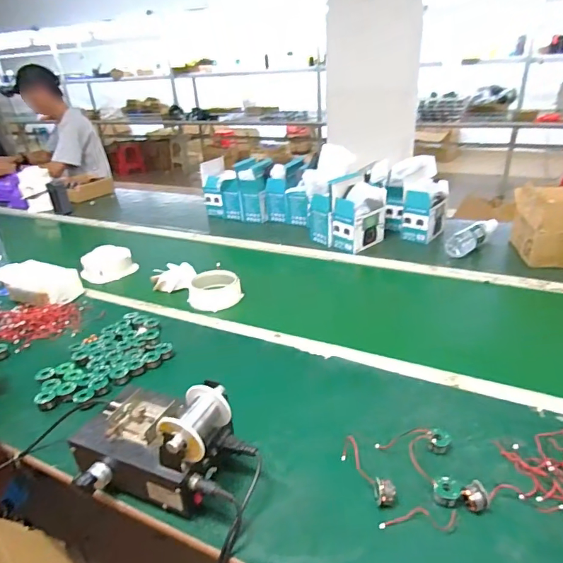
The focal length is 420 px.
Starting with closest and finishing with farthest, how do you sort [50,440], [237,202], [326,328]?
[50,440], [326,328], [237,202]

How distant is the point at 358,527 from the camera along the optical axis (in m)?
0.49

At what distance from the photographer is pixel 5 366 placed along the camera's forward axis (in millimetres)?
856

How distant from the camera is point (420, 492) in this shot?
52.6 cm

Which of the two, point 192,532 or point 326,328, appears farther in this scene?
point 326,328

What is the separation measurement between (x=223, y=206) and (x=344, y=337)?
68.1cm

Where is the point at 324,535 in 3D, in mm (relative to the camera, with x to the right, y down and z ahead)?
(52, 307, 486)

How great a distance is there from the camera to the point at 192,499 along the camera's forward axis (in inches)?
19.84

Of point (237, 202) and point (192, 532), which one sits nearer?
point (192, 532)

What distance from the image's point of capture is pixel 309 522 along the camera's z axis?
50.1cm

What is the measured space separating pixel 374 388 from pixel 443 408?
112 mm

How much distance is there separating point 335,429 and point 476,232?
2.691ft

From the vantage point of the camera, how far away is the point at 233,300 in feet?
3.40

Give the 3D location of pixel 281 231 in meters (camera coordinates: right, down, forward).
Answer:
(0.001, -0.178, 1.560)

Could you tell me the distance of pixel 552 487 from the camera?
0.51 metres

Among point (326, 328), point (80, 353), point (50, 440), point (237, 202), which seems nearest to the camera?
point (50, 440)

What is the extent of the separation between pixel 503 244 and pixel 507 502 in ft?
3.22

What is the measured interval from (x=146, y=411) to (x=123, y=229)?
126.7 cm

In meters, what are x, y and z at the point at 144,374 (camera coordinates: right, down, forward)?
(-0.257, 0.179, 0.788)

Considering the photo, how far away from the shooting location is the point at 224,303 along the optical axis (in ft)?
3.35

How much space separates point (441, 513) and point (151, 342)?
0.60m

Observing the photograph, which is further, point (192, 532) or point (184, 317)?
point (184, 317)

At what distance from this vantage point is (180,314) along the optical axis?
0.98 m
